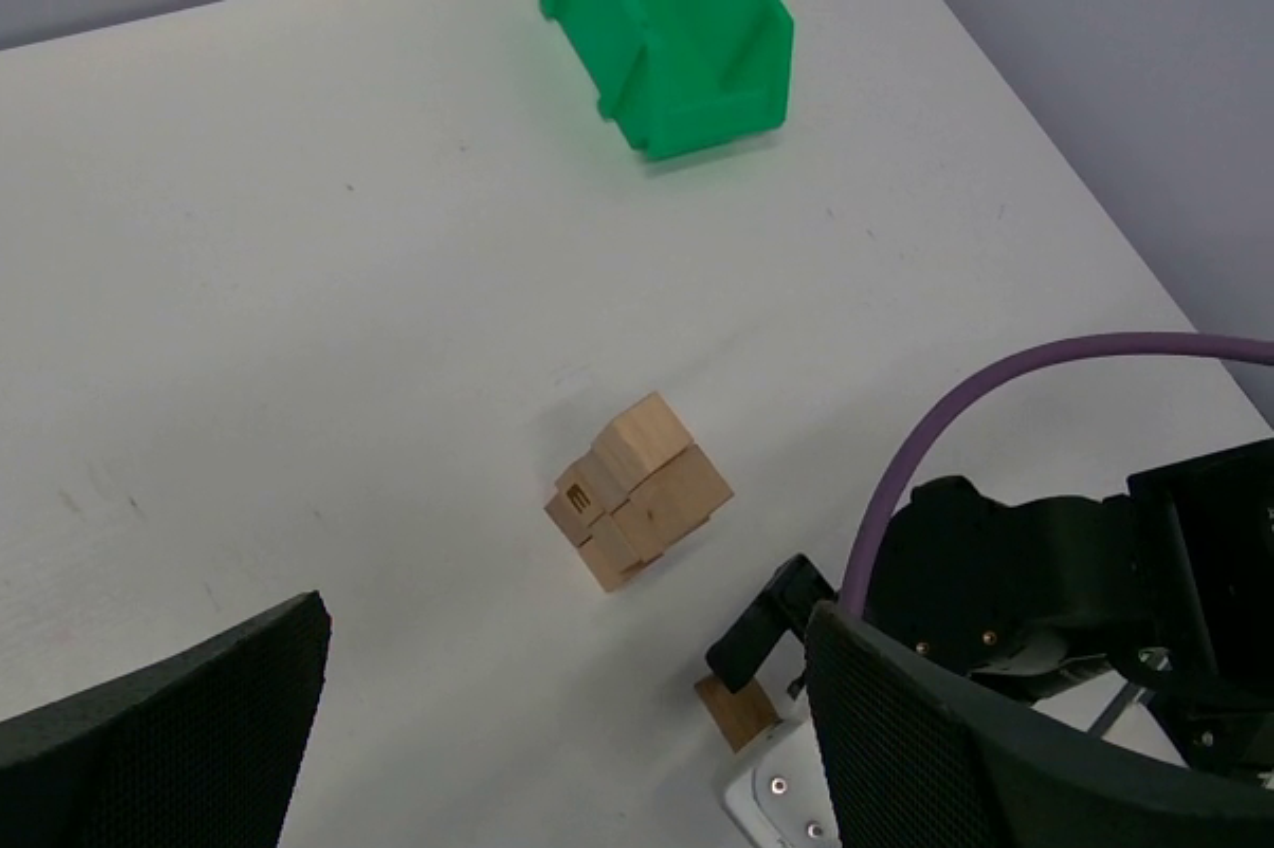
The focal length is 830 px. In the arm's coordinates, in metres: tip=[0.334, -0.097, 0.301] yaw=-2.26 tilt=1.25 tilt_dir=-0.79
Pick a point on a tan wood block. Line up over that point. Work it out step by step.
Tan wood block: at (646, 434)
Spot straight below the gripper: (401, 739)
Error right in the image: about 0.083 m
Error up in the image: about 0.126 m
Image right, in the arm's axes = (cos(yaw), sin(yaw)) = (cos(-2.26), sin(-2.26)) = (-0.636, -0.772)
Image up, in the arm's axes = (-sin(yaw), cos(yaw)) = (0.772, -0.636)
Move = error right * image right + error up * image up = 0.083 * (-0.636, -0.772) + 0.126 * (0.772, -0.636) = (0.044, -0.144) m
Goal = tip + move = (0.334, -0.097) + (0.044, -0.144) = (0.378, -0.241) m
Length of the move = sqrt(0.044^2 + (-0.144)^2) = 0.151 m
Lined up before the move (within 0.02 m)? 0.151 >= 0.02, so no
